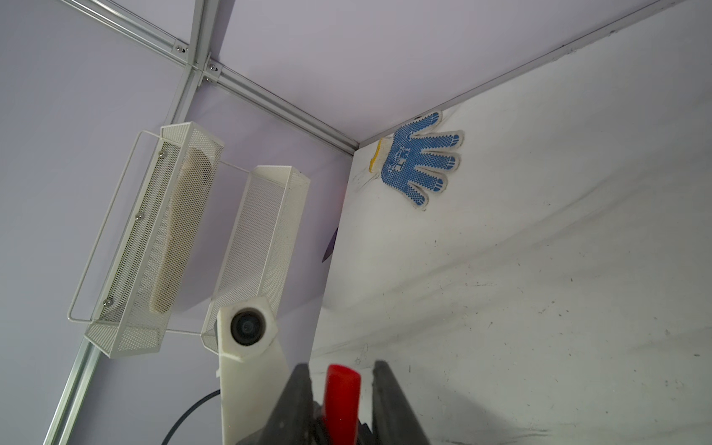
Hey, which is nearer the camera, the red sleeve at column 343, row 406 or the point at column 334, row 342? Closer: the red sleeve at column 343, row 406
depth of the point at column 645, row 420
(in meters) Looks like 0.232 meters.
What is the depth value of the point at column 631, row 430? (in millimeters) Maybe 236 millimeters.
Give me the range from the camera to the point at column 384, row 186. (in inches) I'd say 23.0 inches.
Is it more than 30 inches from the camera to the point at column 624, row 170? no
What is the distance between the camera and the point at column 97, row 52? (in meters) About 0.470 meters.
